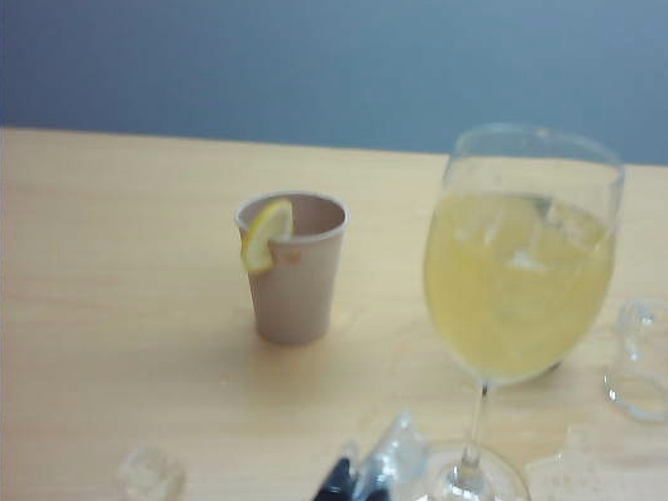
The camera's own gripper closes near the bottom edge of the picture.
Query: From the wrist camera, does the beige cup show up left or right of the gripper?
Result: left
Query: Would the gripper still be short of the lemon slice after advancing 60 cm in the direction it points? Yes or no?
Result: no
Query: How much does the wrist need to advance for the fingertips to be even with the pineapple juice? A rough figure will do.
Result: 11 cm
